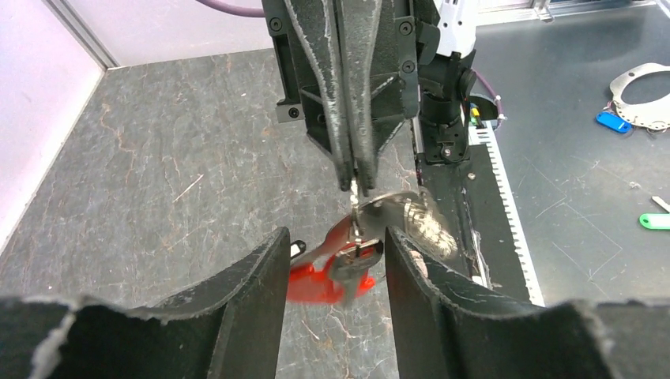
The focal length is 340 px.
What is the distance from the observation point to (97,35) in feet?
2.618

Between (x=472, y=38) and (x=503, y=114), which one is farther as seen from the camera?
(x=503, y=114)

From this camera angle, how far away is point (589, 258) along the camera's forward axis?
1.435 ft

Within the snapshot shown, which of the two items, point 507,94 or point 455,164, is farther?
point 507,94

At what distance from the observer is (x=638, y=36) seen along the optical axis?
0.638 metres

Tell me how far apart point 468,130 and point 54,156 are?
31.58 inches

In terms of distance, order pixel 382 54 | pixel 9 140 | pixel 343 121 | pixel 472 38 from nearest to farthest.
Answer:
pixel 343 121, pixel 382 54, pixel 472 38, pixel 9 140

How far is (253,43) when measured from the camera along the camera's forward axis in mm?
812

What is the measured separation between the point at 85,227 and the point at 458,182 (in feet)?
2.045

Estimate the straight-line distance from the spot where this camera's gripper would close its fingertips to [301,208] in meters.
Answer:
0.394

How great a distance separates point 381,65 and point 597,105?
580mm

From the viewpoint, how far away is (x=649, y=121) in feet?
1.724

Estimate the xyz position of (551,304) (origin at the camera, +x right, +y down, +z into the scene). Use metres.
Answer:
(0.259, 0.139, 0.414)

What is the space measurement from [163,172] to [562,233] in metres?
0.651

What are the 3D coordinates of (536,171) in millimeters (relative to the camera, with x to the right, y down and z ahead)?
(297, -29, 515)

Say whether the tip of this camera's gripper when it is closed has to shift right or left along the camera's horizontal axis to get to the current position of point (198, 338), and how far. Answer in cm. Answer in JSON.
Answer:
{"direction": "left", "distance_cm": 2.0}

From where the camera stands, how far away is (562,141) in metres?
0.537

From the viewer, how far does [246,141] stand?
632 millimetres

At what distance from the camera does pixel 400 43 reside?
0.549ft

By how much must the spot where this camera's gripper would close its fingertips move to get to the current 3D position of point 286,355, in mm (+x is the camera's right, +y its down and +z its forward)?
(-66, 189, 278)

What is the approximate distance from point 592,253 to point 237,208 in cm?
51.2

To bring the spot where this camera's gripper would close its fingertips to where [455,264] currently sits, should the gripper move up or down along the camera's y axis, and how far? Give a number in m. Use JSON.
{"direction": "down", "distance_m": 0.081}

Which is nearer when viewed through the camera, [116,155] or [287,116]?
[287,116]

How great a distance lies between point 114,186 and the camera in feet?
2.025

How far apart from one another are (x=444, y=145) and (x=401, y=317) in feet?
1.570

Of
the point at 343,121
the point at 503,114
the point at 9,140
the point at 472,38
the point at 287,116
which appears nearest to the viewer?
the point at 343,121

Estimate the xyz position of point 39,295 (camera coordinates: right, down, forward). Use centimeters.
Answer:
(-45.9, 16.0, 51.6)
